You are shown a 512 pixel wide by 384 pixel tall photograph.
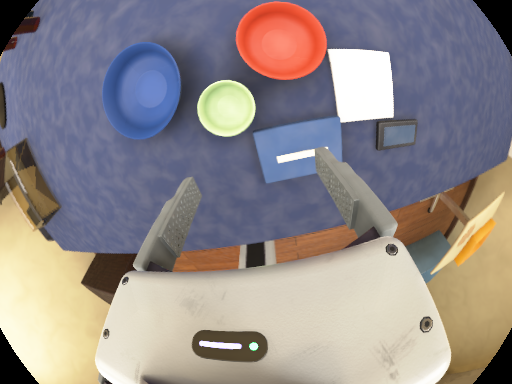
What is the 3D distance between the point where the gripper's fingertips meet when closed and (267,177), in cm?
16.7

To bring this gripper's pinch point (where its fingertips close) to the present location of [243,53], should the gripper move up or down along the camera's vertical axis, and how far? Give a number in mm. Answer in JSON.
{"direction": "up", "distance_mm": 165}

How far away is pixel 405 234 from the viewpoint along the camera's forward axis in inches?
64.84

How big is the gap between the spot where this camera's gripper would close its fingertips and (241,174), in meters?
0.185

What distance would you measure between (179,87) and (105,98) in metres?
0.150

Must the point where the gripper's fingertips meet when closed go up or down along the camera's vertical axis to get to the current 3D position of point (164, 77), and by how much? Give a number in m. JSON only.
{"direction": "up", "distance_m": 0.170}

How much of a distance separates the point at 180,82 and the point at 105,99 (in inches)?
5.95

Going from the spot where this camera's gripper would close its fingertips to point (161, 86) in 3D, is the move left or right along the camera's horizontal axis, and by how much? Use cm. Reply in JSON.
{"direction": "left", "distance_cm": 15.4}

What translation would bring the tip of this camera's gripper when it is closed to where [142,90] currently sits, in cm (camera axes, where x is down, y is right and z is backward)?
(-16.0, -19.4, -7.6)

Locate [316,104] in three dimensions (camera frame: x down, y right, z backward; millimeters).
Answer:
(-144, 100, -251)

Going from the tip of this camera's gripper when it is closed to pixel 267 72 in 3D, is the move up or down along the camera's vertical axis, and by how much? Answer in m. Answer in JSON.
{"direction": "up", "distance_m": 0.147}

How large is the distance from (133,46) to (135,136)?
0.484ft

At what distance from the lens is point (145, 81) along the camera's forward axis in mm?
213

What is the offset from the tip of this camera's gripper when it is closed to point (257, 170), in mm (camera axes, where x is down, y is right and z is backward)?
(-24, 5, -178)

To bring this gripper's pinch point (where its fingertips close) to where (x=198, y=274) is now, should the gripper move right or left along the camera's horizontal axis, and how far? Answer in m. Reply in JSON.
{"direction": "left", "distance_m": 0.017}

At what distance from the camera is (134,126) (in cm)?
23.7

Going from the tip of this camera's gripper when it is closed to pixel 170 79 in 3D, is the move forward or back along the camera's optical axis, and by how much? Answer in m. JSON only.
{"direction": "forward", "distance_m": 0.068}

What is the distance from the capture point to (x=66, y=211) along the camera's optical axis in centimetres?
40.6

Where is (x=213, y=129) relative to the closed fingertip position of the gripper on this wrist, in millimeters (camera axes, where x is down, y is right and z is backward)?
(-79, -62, -102)

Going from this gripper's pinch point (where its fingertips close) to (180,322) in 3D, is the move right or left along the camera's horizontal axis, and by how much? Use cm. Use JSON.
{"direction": "left", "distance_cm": 1.9}
